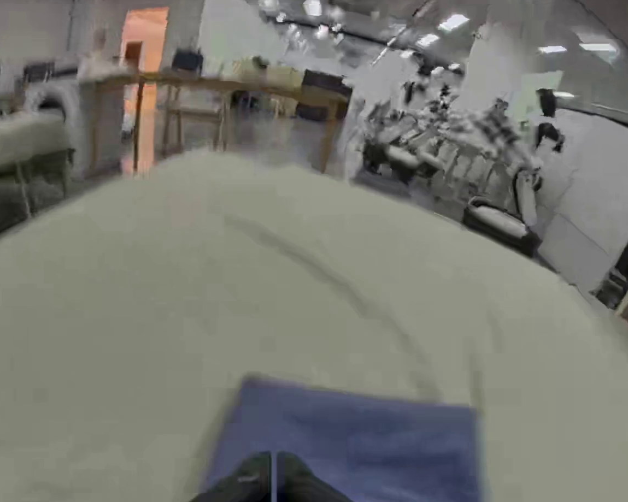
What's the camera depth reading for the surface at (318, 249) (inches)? 20.7
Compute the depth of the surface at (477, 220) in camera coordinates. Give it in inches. 95.9
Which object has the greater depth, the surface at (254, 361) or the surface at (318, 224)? surface at (318, 224)
